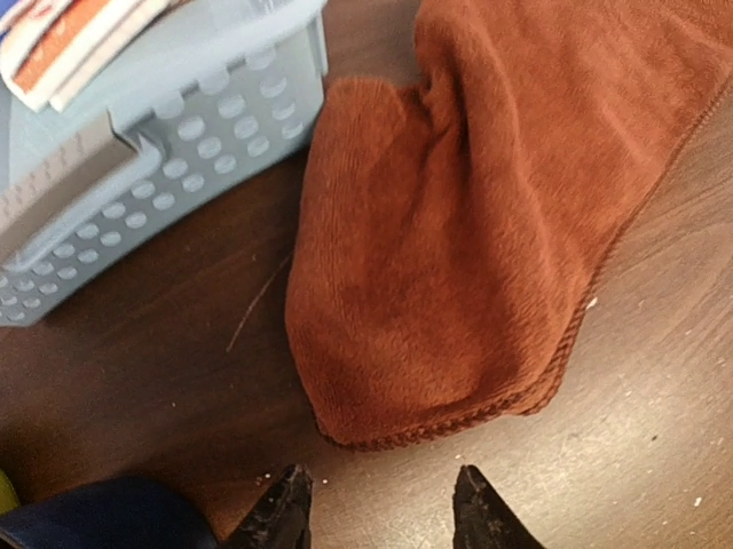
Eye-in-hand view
The Euclidean distance from the gripper fingertips to the rust towel located at 472,195 is 104 mm.
